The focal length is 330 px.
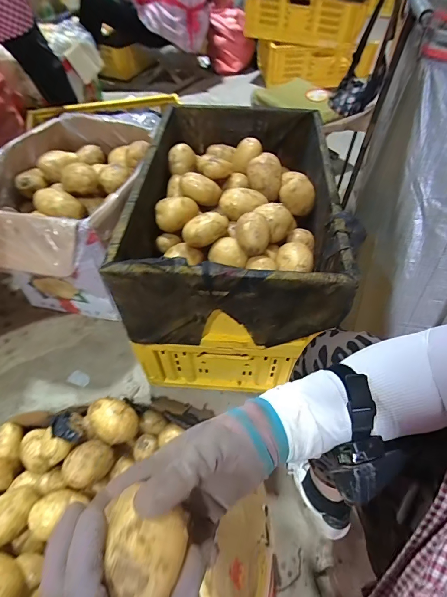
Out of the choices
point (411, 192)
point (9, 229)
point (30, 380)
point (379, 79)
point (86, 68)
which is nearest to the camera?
point (411, 192)

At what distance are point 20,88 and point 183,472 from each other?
1.97 meters

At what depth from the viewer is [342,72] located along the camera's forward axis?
1976mm

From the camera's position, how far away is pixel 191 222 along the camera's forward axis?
664 mm

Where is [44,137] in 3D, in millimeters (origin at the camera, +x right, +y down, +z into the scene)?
(-540, -485, 1007)

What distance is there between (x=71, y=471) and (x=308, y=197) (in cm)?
70.0

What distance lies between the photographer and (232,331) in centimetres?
64.8

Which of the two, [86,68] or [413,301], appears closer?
[413,301]

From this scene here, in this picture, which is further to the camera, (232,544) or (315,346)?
(232,544)

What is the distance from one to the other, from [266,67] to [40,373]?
92.06 inches

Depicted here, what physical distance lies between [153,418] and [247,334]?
26.5 centimetres

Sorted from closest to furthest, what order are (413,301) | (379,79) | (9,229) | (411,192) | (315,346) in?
(315,346)
(411,192)
(413,301)
(9,229)
(379,79)

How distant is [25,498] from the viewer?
599 mm

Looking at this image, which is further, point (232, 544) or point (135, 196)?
point (135, 196)

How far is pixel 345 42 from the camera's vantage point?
170.4cm

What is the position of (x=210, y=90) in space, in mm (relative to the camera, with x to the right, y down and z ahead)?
(-80, -1291, 2074)

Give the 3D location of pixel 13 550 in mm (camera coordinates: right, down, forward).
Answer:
(-363, 434, 575)

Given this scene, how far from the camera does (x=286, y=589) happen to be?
2.062ft

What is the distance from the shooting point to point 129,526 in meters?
0.22

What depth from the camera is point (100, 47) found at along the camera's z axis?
1976 millimetres

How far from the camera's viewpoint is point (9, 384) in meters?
0.86

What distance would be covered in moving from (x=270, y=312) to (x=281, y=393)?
27.5 cm

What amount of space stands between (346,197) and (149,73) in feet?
6.43
